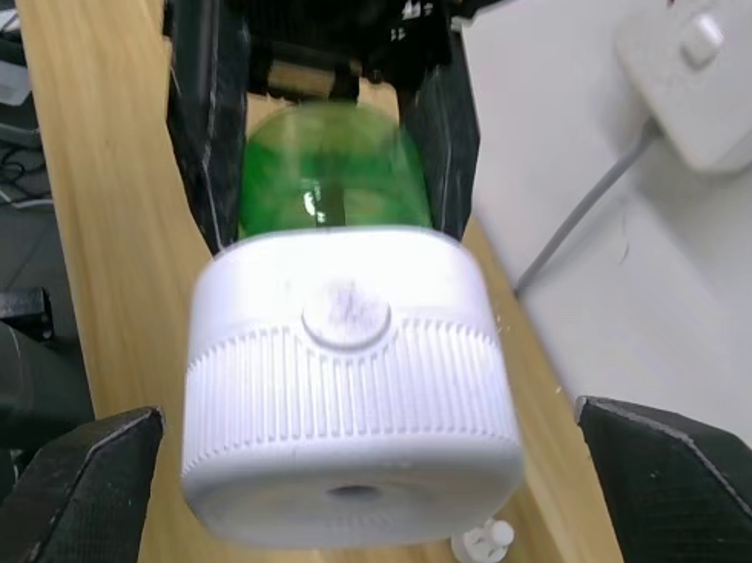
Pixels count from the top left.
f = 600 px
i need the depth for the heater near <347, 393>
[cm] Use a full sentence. The camera sees the heater near <347, 393> at a depth of 8.4 cm.
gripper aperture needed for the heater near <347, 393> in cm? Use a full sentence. The true width of the heater near <347, 393> is 5.1 cm.
